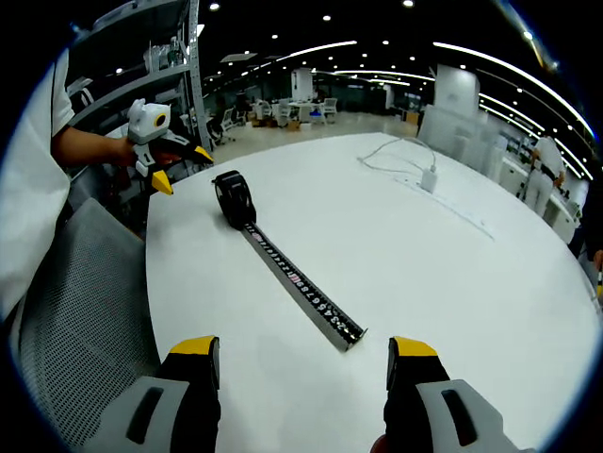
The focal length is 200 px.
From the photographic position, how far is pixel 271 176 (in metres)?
0.460

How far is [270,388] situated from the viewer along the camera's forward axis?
14.3 centimetres

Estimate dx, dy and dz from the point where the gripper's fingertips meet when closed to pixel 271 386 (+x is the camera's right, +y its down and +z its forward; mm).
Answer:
(-32, 70, 19)

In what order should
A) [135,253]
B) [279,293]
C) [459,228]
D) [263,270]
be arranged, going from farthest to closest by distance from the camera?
[459,228]
[135,253]
[263,270]
[279,293]

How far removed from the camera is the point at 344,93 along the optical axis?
431.6 cm

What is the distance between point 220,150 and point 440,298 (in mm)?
3492

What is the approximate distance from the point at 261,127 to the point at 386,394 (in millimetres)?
4700

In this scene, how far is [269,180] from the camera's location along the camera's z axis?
44.1 centimetres

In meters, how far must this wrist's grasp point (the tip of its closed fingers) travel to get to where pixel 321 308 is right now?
0.074

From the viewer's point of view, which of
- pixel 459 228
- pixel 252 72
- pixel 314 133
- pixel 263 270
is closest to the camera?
pixel 263 270

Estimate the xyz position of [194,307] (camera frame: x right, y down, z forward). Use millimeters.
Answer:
(-130, 80, 205)

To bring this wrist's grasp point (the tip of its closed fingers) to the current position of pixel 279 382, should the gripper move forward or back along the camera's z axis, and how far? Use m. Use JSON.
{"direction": "forward", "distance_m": 0.022}

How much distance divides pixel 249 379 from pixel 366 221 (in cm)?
28.4

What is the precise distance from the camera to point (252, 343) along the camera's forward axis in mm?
177

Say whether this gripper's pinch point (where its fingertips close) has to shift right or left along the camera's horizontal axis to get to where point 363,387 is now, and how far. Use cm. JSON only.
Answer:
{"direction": "right", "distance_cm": 5.1}

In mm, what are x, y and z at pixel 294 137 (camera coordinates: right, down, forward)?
(-149, -1756, 3090)

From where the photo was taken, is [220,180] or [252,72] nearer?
[220,180]

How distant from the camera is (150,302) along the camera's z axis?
203 mm

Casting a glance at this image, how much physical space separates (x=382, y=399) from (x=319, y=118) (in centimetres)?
445.5

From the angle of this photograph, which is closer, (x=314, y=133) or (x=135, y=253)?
(x=135, y=253)

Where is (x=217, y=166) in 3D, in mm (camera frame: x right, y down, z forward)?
(-269, -230, 554)

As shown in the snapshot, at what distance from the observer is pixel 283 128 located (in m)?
3.645

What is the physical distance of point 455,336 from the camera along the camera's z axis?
16.3 centimetres

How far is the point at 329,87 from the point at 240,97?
93.97 inches

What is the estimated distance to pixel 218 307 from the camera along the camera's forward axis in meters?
0.207

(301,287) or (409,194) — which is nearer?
(301,287)

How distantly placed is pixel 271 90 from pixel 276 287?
574.1 cm
